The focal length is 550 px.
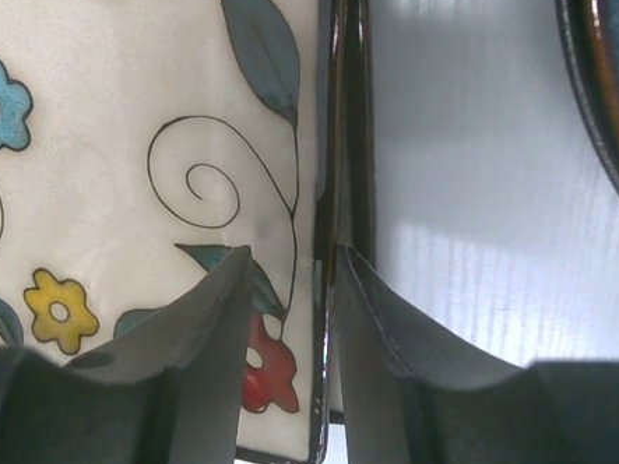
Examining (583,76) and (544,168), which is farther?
(544,168)

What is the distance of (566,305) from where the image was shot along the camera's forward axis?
0.163 metres

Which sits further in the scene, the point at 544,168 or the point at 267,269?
the point at 267,269

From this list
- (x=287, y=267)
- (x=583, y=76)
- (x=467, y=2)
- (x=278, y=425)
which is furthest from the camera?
(x=278, y=425)

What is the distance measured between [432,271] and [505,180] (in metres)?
0.037

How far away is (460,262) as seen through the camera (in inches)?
6.57

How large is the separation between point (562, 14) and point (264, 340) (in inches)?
4.91

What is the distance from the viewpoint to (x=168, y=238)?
177 mm

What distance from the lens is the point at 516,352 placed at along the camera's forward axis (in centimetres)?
17.6

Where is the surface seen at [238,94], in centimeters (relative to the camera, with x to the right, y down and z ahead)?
(-2.0, -3.8, 14.8)

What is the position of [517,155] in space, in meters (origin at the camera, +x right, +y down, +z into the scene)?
(0.056, -0.021, 0.148)

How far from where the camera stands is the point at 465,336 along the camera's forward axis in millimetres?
179

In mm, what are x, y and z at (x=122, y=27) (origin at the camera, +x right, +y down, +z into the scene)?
(-54, -59, 151)

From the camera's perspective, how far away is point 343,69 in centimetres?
13.7

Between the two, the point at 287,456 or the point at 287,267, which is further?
the point at 287,456

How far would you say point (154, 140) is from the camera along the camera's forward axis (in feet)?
0.537

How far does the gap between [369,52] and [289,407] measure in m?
0.118

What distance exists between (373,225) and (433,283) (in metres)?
0.028

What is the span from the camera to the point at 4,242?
20.1 cm

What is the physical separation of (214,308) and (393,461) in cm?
4.8

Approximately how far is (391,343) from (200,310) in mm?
35

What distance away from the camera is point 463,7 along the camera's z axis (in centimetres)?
13.5

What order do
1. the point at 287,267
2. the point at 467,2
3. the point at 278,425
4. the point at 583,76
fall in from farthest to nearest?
the point at 278,425, the point at 287,267, the point at 467,2, the point at 583,76
